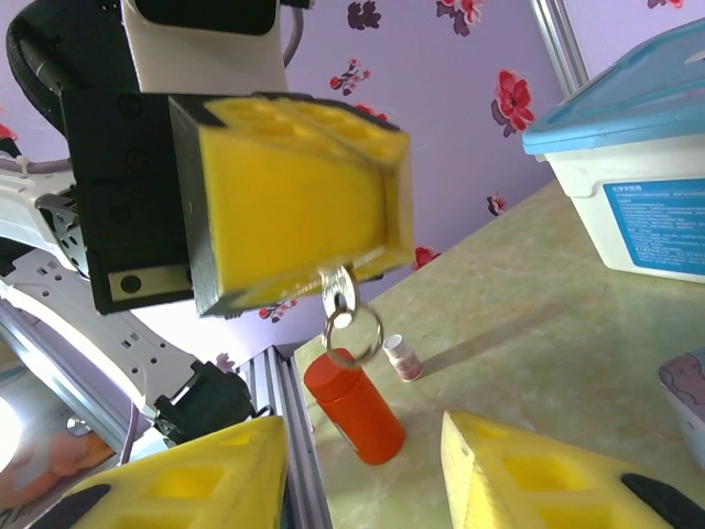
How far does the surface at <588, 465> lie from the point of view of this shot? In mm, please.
66mm
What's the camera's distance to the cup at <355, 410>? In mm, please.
387mm
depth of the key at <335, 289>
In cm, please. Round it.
10cm
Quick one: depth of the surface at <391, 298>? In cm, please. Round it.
70cm
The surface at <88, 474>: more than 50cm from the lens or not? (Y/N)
Y
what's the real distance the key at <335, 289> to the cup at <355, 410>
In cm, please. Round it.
32cm
